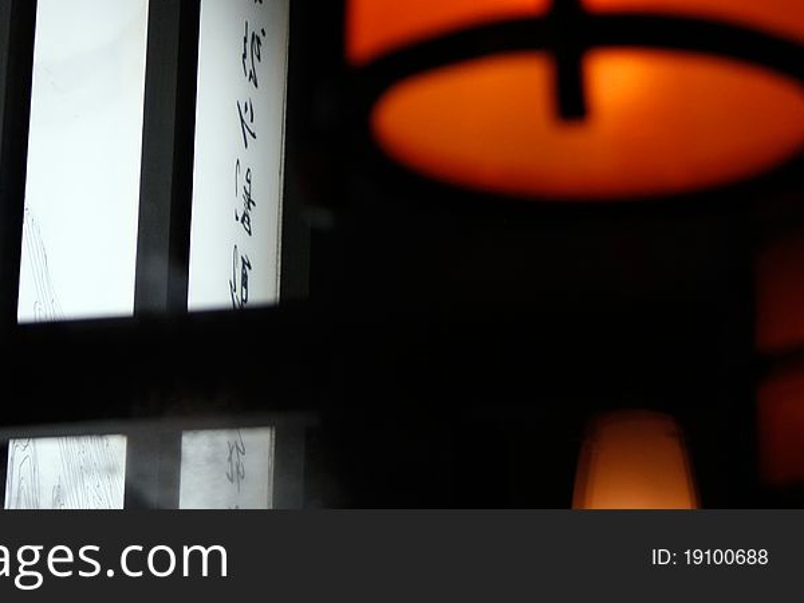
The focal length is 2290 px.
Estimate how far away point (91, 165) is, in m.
6.841
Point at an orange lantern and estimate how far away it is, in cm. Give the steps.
Position in the image: (634, 464)
Edges: (579, 460), (689, 466)
Size in pixels = √((689 - 579)² + (466 - 460)²) = 110 px
True size ≈ 23.0 cm
Distance = focal length · true size / size in pixels = 2290 · 23.0 / 110 = 478.8 cm
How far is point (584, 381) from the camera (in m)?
3.856
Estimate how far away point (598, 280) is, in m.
3.874
